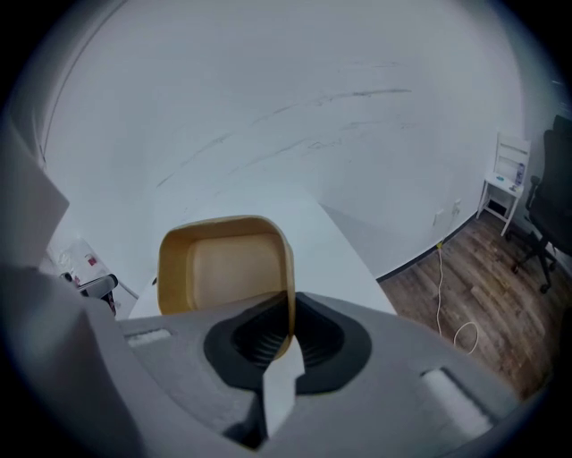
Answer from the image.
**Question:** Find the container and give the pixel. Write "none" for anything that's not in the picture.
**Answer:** <223, 264>

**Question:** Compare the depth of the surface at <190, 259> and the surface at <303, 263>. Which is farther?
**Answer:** surface at <303, 263>

